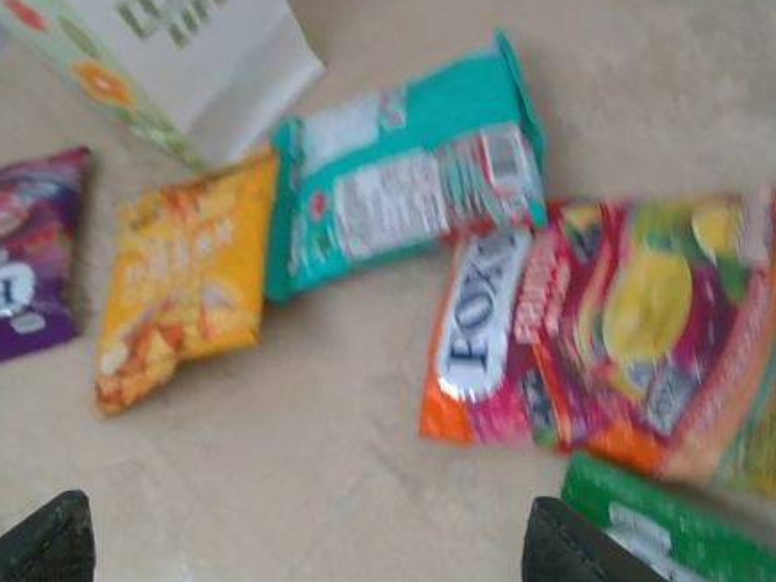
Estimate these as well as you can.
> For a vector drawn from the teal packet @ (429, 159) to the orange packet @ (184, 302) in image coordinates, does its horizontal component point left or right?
Left
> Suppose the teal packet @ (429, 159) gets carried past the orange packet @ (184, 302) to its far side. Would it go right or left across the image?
Left
